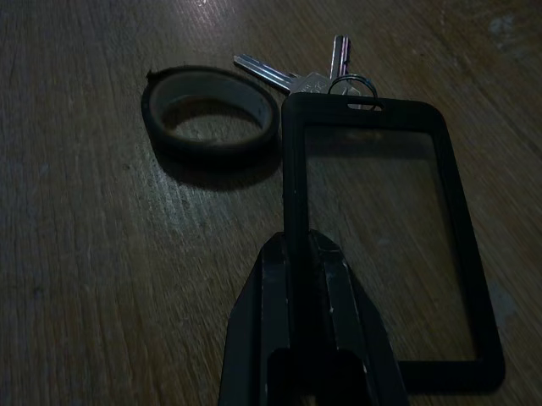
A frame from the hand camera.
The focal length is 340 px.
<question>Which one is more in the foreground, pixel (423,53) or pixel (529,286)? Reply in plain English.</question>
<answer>That's pixel (529,286).</answer>
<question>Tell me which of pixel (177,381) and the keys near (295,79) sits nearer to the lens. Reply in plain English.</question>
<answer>Pixel (177,381) is closest.</answer>
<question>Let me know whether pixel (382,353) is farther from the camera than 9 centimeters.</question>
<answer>no</answer>
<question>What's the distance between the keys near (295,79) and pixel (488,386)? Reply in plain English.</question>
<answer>Roughly 12.6 centimeters in a straight line.</answer>
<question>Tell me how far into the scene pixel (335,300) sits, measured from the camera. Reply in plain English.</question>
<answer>The depth is 7.4 centimeters.</answer>
